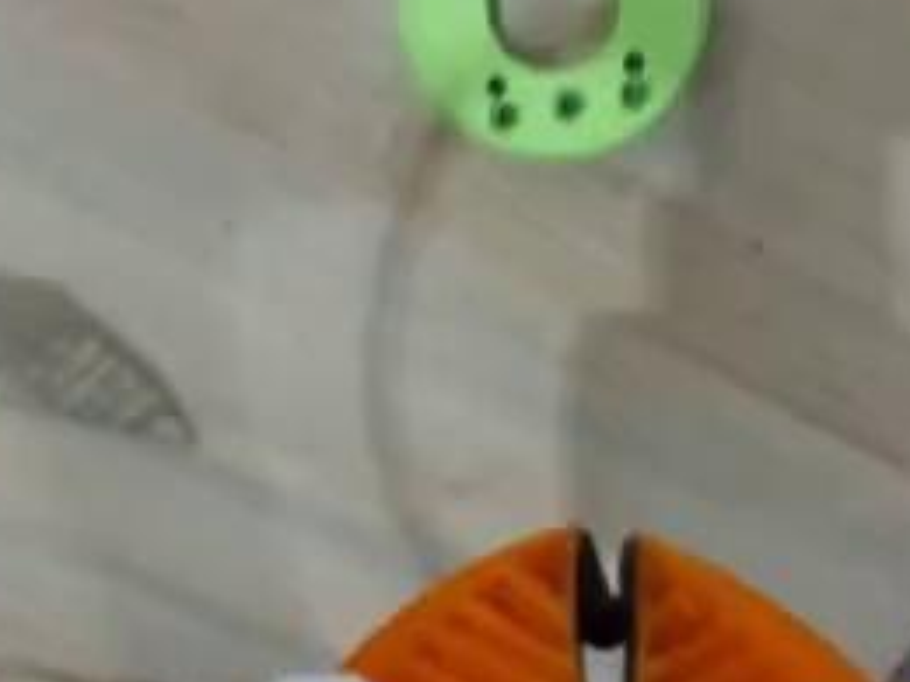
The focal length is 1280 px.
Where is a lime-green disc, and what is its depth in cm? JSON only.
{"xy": [572, 110], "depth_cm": 37.6}
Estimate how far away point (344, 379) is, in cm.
41.5
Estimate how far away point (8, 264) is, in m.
0.405
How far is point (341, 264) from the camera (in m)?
0.403
